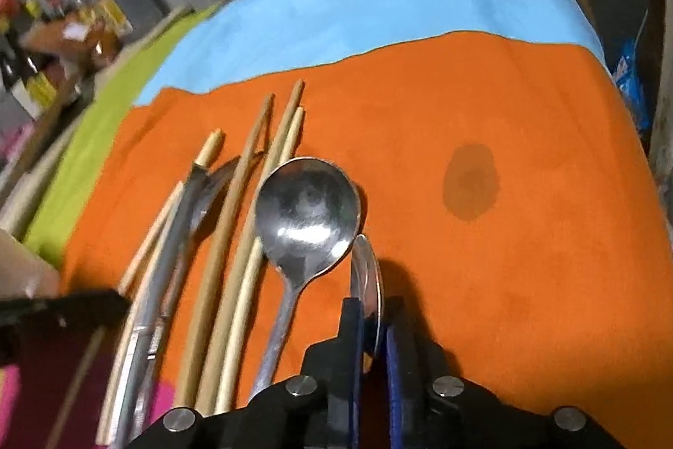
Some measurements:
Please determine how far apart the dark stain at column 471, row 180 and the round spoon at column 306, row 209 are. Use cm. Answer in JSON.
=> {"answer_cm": 6.2}
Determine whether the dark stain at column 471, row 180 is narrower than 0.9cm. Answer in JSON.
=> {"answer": false}
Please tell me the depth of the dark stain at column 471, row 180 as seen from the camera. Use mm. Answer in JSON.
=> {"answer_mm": 139}
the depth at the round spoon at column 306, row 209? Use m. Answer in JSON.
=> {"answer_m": 0.146}
